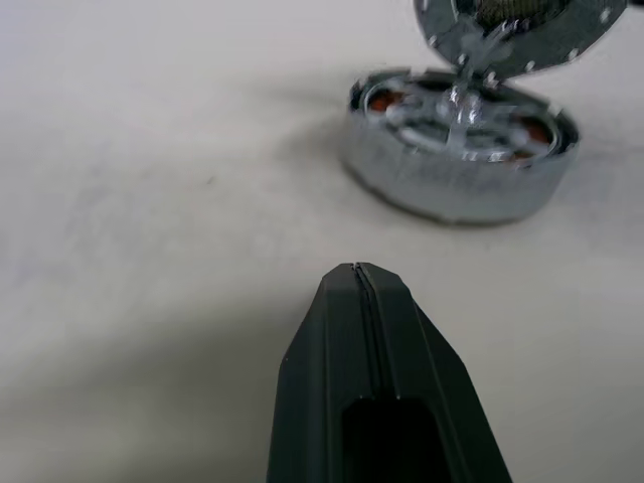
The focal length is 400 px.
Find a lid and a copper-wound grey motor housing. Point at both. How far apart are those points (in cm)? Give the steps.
Lid: at (506, 39), depth ≈ 14.5 cm
Copper-wound grey motor housing: at (457, 146), depth ≈ 14.2 cm
Gap across the image ≈ 4.5 cm
Depth gap = 14.5 − 14.2 = 0.3 cm
Total distance = √(gap across the image² + depth gap²) = √(4.5² + 0.3²) = 4.5 cm
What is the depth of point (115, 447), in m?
0.084
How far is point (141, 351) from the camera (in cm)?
10.1
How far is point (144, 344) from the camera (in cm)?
10.3
